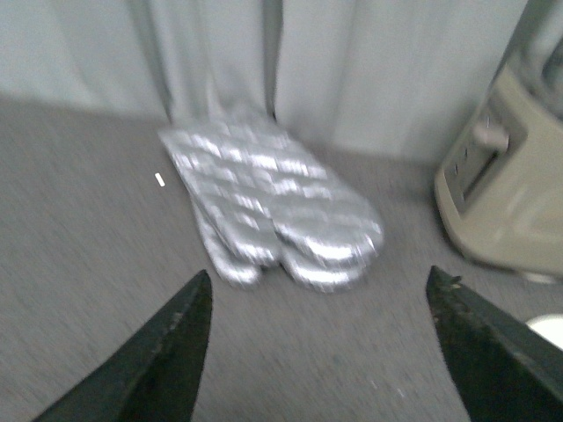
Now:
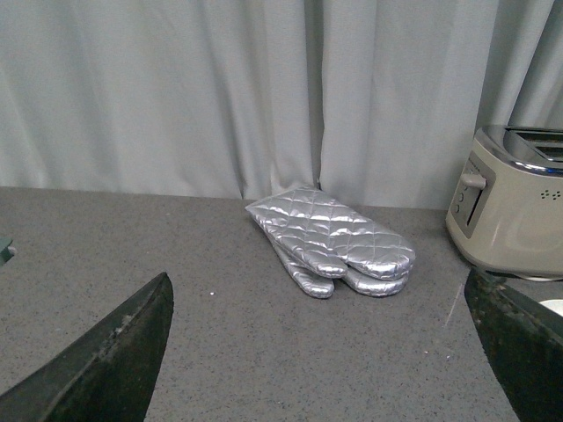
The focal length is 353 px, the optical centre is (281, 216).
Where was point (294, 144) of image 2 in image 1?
[237, 46]
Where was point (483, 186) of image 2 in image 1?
[504, 147]
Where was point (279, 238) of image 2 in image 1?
[197, 193]
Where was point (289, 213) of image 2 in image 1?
[223, 154]
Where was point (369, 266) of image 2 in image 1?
[315, 248]
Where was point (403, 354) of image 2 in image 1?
[339, 388]
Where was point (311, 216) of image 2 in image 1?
[252, 162]
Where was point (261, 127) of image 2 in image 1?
[191, 14]
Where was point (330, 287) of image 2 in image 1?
[254, 274]
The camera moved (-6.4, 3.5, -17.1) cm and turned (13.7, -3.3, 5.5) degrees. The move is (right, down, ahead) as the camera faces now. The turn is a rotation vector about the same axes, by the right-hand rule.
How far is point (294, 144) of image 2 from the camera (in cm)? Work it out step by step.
Same point in image 1: (237, 46)
Lens distortion: small
With the camera's turn undone = (237, 46) rotated by (-13.7, 3.3, -5.5) degrees = (249, 145)
Shift in x = 249 - 294 = -45 px
Pixels from centre = 249 - 281 = -32 px
Depth = (focal length * move right - pixels from centre * move ahead) / shift = (353 * (-6.4) - (-32) * (-17.1)) / (-45) = (-2259.2 - 547.2) / (-45) = -2806.4 / (-45) = 62.4 cm
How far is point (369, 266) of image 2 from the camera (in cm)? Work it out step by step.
Same point in image 1: (315, 248)
Lens distortion: small
With the camera's turn undone = (315, 248) rotated by (-13.7, 3.3, -5.5) degrees = (345, 332)
Shift in y = 332 - 266 = 66 px
Pixels from centre = 332 - 216 = 116 px
Depth = (focal length * move down - pixels from centre * move ahead) / shift = (353 * 3.5 - 116 * (-17.1)) / 66 = (1235.5 - (-1983.6)) / 66 = 3219.1 / 66 = 48.8 cm
